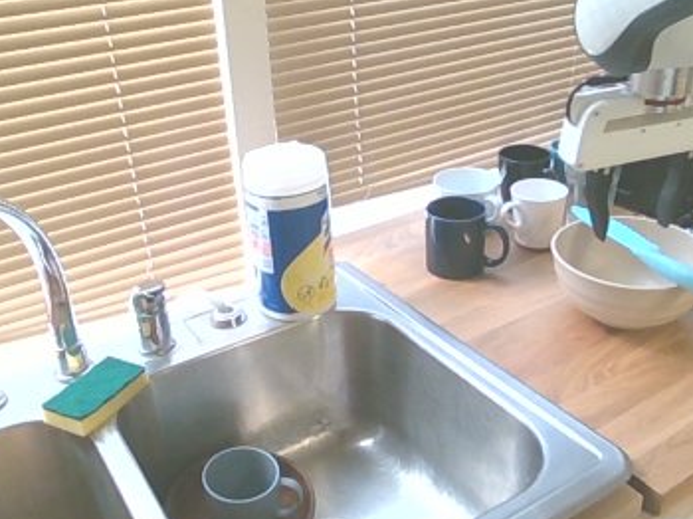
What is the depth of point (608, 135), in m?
0.792
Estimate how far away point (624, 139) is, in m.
0.801
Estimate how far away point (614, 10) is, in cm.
62.9
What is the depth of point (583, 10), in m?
0.663
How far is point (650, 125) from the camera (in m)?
0.803
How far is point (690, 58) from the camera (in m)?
0.655
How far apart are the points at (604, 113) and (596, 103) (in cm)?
1.5
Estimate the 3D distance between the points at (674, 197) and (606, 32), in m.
0.303
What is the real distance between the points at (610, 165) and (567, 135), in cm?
6.5
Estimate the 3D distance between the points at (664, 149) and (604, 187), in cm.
7.2
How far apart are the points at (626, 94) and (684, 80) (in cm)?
5.3
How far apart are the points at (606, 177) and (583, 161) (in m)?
0.047
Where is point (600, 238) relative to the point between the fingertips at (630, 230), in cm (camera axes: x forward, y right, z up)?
-2.3, -4.1, -0.8
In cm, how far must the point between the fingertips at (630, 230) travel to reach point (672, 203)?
5.3
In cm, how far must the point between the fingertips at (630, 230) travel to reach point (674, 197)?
5.9
